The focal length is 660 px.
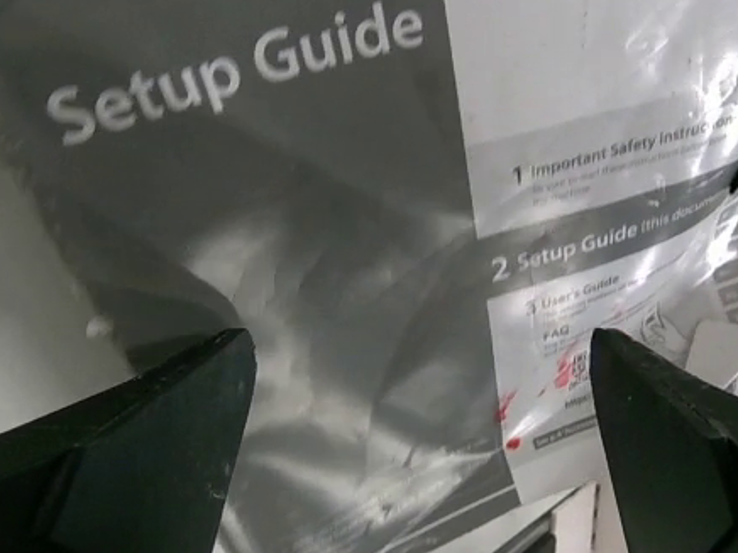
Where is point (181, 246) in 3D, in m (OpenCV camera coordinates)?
(-0.037, -0.006, 0.139)

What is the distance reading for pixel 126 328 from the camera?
0.464 ft

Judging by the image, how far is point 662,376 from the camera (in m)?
0.105

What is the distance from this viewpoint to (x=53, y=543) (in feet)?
0.259

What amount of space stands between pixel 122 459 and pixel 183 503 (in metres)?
0.024

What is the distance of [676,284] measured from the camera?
196 millimetres

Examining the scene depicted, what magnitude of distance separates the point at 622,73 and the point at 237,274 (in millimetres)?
97

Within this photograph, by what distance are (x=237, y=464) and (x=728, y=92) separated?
15.2 cm

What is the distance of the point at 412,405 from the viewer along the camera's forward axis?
0.184 metres

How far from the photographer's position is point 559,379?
0.652 ft

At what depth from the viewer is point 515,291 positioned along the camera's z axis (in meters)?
0.174

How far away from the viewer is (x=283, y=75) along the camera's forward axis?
130 mm

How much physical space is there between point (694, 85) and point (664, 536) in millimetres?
106

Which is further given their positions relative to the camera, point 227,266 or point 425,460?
point 425,460

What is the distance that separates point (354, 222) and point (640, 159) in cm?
7.3

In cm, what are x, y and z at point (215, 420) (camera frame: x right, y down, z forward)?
(-2.9, 2.7, 13.1)

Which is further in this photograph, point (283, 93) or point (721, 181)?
point (721, 181)

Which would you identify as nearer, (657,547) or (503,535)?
(657,547)

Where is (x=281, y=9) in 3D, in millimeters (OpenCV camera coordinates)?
(-16, -49, 124)

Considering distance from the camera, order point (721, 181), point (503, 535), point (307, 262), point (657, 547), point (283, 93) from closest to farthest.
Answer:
point (657, 547) < point (283, 93) < point (307, 262) < point (721, 181) < point (503, 535)

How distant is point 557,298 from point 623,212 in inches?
1.16

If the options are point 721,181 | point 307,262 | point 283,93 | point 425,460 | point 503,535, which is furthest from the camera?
point 503,535

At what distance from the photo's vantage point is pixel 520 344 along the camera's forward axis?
185mm
